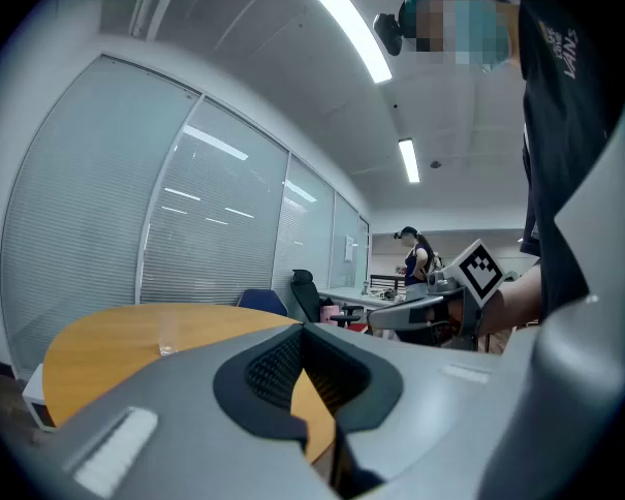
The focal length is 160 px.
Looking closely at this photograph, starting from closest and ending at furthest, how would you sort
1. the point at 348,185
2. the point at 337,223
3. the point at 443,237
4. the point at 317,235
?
the point at 317,235
the point at 337,223
the point at 348,185
the point at 443,237

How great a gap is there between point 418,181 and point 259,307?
3265 millimetres

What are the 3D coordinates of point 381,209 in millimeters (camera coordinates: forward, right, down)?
(3784, 1788, -1045)

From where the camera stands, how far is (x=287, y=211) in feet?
5.372

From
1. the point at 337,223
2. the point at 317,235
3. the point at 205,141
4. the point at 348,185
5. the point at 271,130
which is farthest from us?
the point at 348,185

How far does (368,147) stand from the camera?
2353 mm

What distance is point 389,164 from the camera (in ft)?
8.596

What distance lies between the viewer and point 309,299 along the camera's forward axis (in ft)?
5.018

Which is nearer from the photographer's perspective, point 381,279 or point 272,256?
point 272,256

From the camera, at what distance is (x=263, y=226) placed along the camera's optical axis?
1.406m

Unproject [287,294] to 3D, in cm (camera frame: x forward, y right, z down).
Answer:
(163.4, -26.6, 48.8)

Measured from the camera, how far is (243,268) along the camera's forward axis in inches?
48.89

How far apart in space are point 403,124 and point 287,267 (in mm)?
2667

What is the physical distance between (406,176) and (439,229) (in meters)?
1.457

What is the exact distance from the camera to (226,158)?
3.535 feet

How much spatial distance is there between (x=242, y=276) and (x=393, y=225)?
360.3 centimetres

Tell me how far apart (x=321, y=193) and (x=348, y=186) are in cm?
99.4

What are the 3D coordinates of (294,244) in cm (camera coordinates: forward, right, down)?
(173.4, -19.7, -6.4)

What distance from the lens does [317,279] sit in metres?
2.069

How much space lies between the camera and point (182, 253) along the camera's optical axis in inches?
34.09

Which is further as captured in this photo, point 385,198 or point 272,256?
point 385,198

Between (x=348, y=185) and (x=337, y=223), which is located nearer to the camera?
(x=337, y=223)

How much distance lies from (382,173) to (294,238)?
7.894ft
